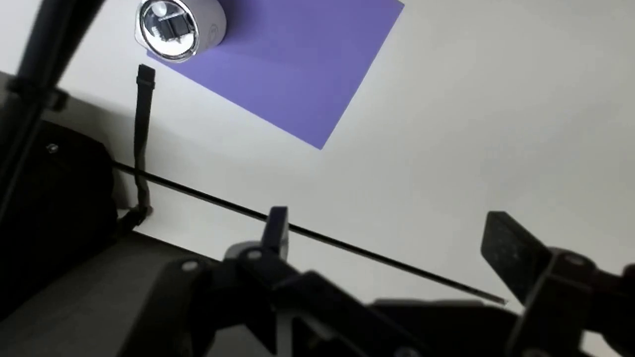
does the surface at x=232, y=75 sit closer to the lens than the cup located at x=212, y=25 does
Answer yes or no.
No
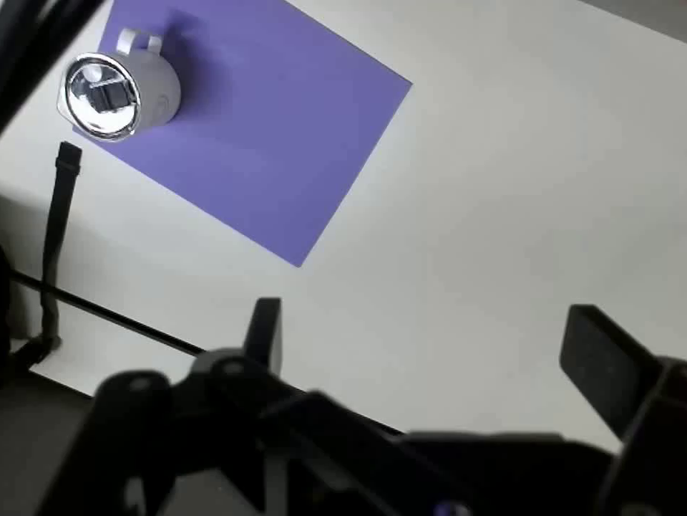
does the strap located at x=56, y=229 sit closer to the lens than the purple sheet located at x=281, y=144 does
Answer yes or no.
No
